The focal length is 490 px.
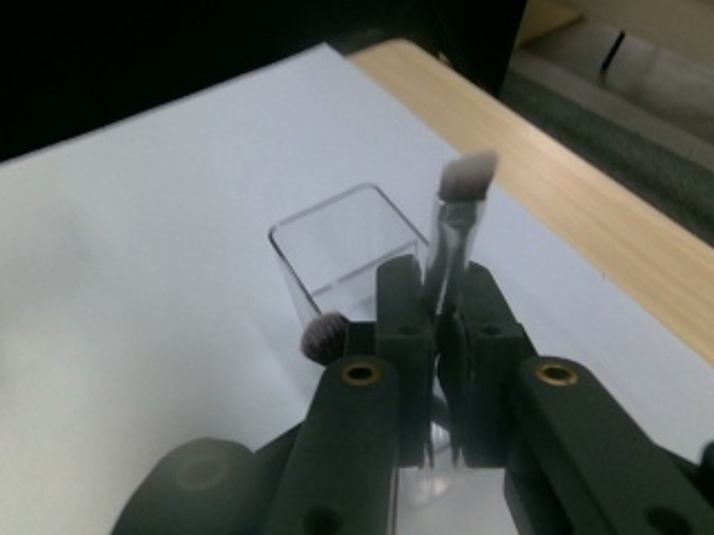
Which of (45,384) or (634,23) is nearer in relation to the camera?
(45,384)

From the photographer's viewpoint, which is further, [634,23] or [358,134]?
[634,23]

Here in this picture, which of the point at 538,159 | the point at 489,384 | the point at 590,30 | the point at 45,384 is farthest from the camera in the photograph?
the point at 590,30

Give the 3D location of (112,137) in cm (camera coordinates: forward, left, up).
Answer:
(46.8, 22.9, 12.3)

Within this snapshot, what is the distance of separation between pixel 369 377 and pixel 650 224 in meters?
0.382

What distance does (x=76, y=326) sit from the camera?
1.108 feet

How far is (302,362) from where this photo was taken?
0.304 metres

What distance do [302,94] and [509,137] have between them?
20.7cm

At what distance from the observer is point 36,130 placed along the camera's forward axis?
0.759 m

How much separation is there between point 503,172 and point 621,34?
163.9cm

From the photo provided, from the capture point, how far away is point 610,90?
1550 millimetres

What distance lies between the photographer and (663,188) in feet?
4.190

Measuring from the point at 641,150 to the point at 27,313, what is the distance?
4.991 ft

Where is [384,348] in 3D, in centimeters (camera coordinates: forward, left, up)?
(7.8, -0.5, -1.3)

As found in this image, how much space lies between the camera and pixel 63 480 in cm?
27.5

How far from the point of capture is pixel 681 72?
1568mm

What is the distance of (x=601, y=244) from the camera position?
364 mm
